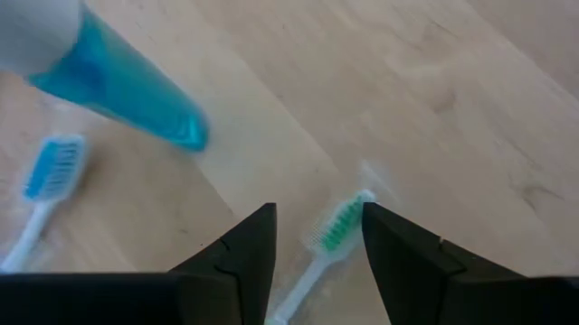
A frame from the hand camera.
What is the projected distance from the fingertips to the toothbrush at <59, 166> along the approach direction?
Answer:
Roughly 1.7 centimetres ahead of the tips.
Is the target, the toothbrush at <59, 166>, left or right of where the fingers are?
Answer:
Confirmed: left.
